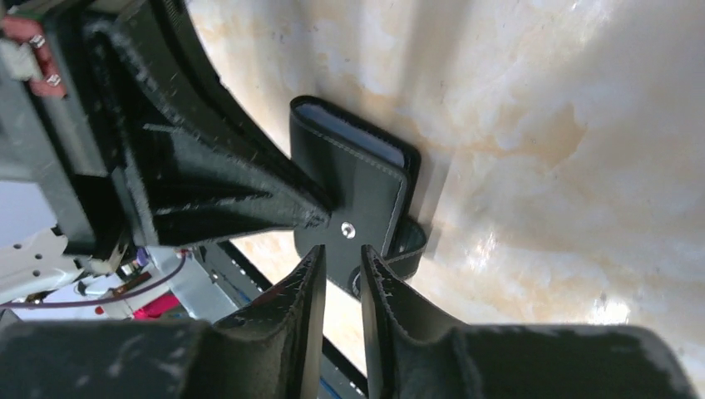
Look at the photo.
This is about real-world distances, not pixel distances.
Work out how far the spot at pixel (263, 42) is from the spot at pixel (396, 192). 11.4 centimetres
How far does the spot at pixel (516, 202) lie from the point of view of this shot? 13.5 centimetres
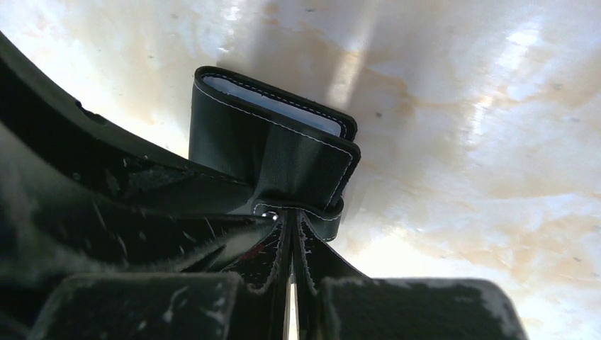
Work out how far the spot at pixel (222, 205) is from the spot at pixel (148, 39). 8.4 centimetres
How far does the spot at pixel (333, 201) lie from the point of view of this shot? 14.0 centimetres
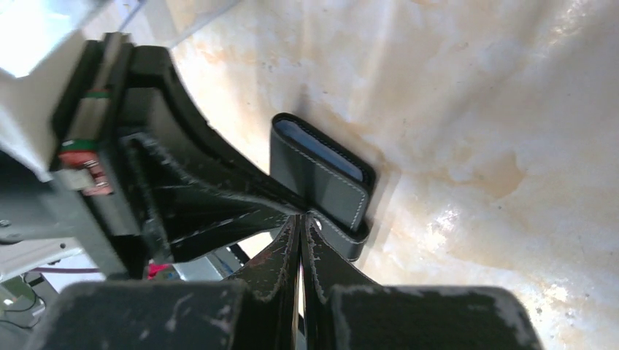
Work out how far the spot at pixel (185, 240) is from the spot at pixel (582, 335). 17.8 centimetres
How far does the spot at pixel (423, 189) lie from the point of view of this shot? 14.8 centimetres
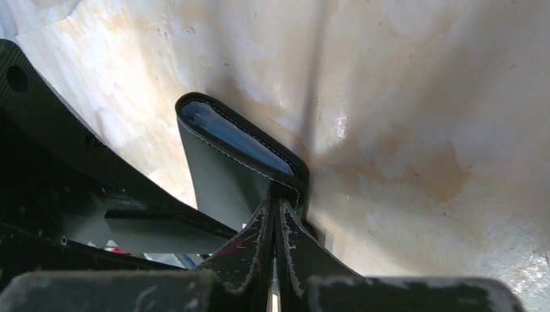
Work out how far the spot at pixel (163, 143) is from the spot at pixel (270, 82). 17.1 centimetres
How far does the spot at pixel (163, 143) lie from the point of view of this shot? 27.4 centimetres
